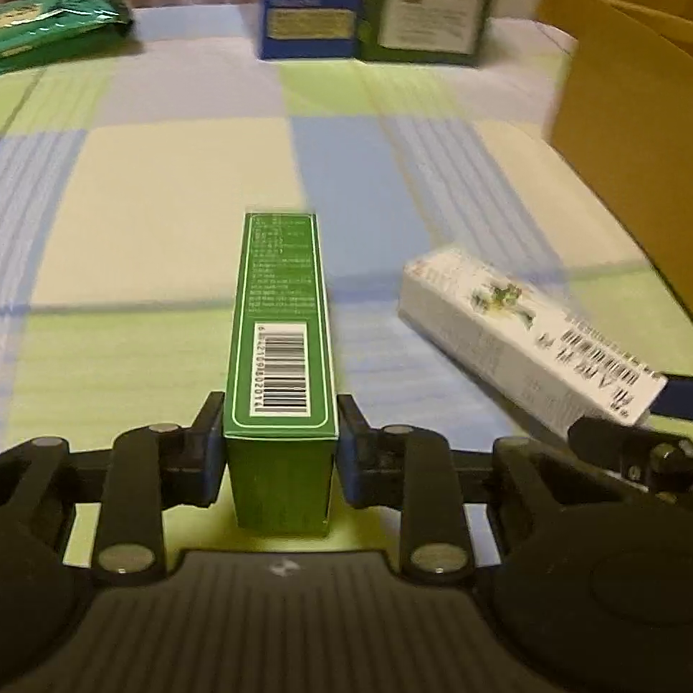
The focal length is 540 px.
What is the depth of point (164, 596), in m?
0.054
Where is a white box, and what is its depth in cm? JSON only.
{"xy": [509, 333], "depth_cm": 19.9}
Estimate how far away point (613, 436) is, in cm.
15.2
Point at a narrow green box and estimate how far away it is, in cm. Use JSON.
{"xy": [282, 385], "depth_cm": 14.1}
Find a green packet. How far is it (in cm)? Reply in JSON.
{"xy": [67, 23], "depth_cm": 41.8}
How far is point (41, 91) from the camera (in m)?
0.403
